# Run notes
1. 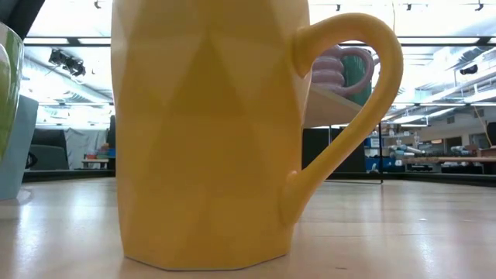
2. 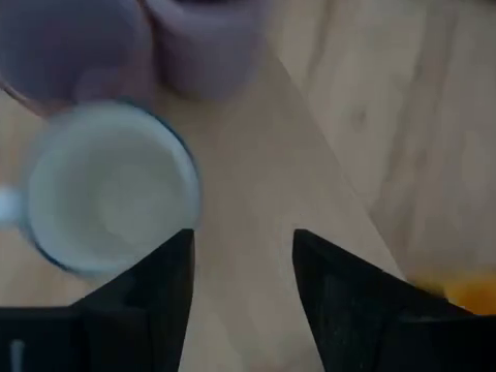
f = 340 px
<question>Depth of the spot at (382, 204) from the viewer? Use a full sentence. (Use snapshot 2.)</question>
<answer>The estimated depth of the spot at (382, 204) from the camera is 45.0 centimeters.</answer>
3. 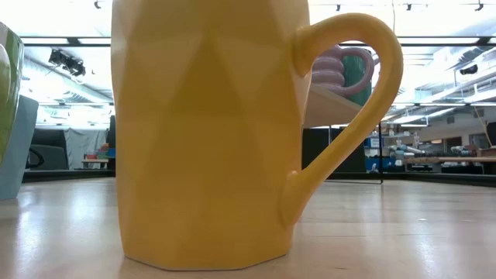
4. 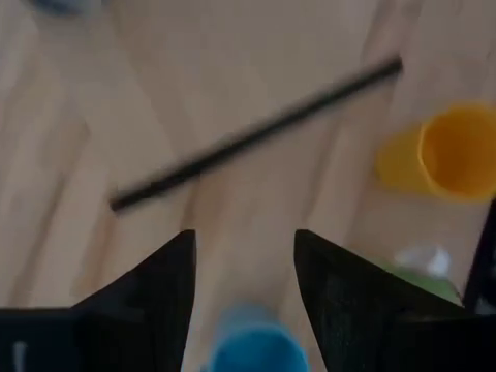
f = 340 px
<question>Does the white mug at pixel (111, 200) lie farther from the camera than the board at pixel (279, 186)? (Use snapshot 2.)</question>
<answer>no</answer>
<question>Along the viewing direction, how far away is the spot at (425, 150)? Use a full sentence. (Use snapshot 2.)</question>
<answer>The camera's distance to the spot at (425, 150) comes out to 47.0 centimeters.</answer>
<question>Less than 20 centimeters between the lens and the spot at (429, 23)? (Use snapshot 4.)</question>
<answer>no</answer>
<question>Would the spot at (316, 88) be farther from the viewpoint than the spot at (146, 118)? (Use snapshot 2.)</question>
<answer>yes</answer>
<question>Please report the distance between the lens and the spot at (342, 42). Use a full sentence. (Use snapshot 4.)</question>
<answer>The z-distance from the camera to the spot at (342, 42) is 25.5 centimeters.</answer>
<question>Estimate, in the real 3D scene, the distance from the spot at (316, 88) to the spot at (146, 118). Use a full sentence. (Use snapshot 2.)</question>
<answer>The spot at (316, 88) and the spot at (146, 118) sit about 34.3 centimeters from each other.</answer>
